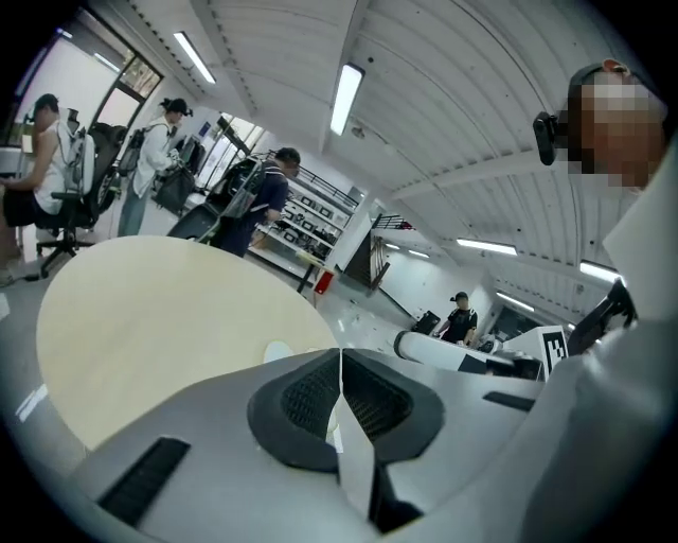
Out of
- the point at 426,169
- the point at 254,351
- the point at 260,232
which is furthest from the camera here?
the point at 260,232

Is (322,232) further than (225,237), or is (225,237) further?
(322,232)

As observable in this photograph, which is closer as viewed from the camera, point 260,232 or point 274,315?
point 274,315

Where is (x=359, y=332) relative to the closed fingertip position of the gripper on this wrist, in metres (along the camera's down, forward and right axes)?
(1.097, 2.767, 0.318)

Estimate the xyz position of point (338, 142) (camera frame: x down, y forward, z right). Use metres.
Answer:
(-2.699, 2.819, -0.080)

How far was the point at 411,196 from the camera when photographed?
3.371 metres

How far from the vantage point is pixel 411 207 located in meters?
3.851

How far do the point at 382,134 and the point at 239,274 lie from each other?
110.17 inches

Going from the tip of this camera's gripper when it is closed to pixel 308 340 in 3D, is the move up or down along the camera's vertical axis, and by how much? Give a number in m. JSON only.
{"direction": "down", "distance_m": 0.218}

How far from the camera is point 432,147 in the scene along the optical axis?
1.753m

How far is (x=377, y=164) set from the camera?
2948 millimetres

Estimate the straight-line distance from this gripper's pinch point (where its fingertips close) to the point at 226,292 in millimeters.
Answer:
622

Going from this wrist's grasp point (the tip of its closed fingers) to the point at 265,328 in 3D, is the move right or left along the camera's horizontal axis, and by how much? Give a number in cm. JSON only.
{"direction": "left", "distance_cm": 27.6}

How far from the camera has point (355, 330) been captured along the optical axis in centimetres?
286.3

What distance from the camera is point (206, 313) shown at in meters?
0.392

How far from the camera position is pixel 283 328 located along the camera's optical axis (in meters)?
0.568

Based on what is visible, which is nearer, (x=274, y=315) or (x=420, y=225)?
(x=274, y=315)

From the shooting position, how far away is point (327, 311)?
297.2 cm

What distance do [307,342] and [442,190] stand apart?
3134 millimetres

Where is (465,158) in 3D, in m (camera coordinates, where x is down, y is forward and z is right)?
(-1.498, 1.538, 1.635)

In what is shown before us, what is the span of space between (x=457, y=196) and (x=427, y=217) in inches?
57.06

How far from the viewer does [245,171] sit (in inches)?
35.95

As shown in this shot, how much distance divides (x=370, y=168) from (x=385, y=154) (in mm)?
778

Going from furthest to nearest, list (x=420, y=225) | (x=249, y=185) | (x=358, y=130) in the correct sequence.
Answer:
1. (x=420, y=225)
2. (x=358, y=130)
3. (x=249, y=185)

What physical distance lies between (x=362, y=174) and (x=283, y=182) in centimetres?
315.5

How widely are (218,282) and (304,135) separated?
4093mm

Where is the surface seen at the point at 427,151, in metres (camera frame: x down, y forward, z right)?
(-1.780, 1.869, 1.260)
